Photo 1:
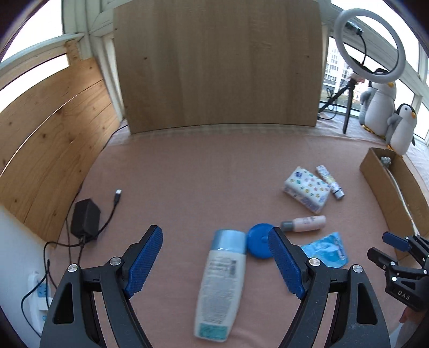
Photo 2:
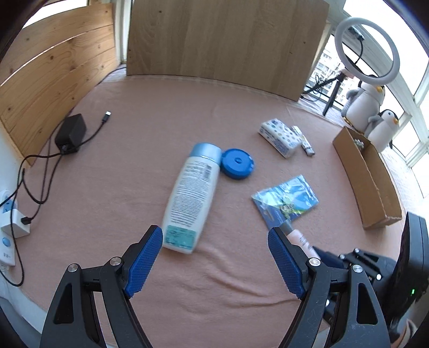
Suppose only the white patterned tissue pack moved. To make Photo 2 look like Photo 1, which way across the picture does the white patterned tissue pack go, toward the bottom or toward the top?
toward the bottom
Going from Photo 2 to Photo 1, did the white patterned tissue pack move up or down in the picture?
down
